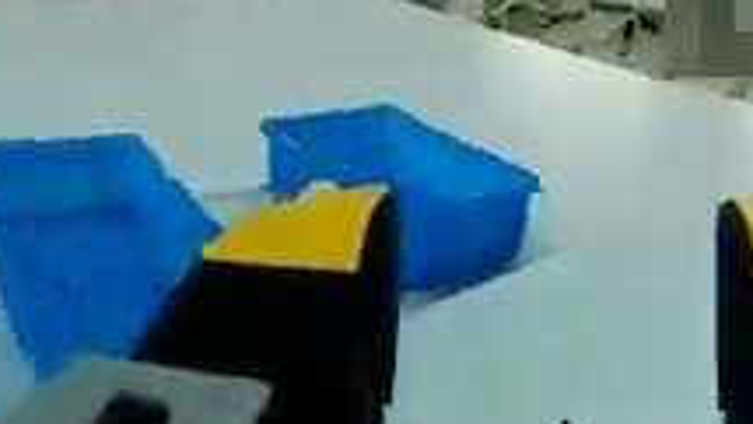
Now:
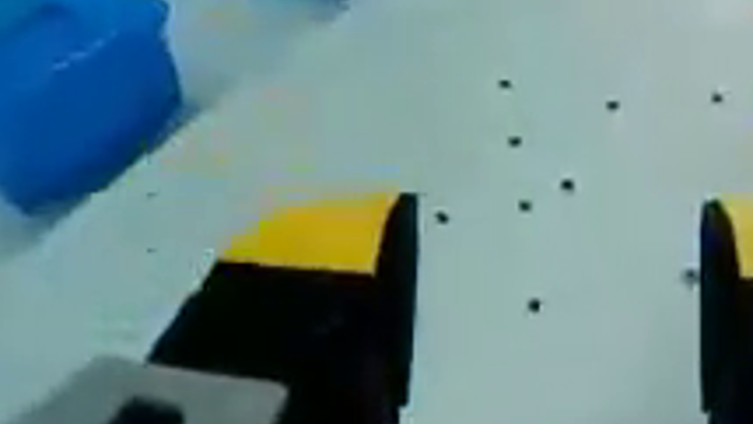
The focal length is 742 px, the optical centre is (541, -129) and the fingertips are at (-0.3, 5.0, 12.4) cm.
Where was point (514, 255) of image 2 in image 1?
out of view
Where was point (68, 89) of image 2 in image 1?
[121, 296]
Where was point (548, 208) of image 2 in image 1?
out of view
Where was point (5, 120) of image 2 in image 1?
[56, 306]
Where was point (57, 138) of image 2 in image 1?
[96, 334]
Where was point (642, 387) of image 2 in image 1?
out of view
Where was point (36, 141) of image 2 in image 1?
[80, 334]
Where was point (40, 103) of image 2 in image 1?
[96, 305]
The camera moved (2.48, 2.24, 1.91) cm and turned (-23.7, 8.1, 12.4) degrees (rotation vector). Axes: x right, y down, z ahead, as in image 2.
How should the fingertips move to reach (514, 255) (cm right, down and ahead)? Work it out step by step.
Match in image 1: out of view, so can't triangulate
Depth by eye ≈ 24.2 cm
Right of the camera ≈ -1.0 cm
Down from the camera ≈ 13.8 cm
Offset = (right, down, depth) - fingertips = (-1.0, 13.8, 24.2) - (-0.3, 5.0, 12.4) = (-0.7, 8.8, 11.8) cm
Between the fingers? no
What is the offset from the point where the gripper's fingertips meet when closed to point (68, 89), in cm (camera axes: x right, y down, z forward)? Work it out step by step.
Match in image 1: (121, 296)
Lens distortion: too large to triangulate
Depth by eye ≈ 26.1 cm
Right of the camera ≈ -20.3 cm
Down from the camera ≈ 9.3 cm
Offset = (right, down, depth) - fingertips = (-20.3, 9.3, 26.1) - (-0.3, 5.0, 12.4) = (-20.0, 4.3, 13.7) cm
Between the fingers? no
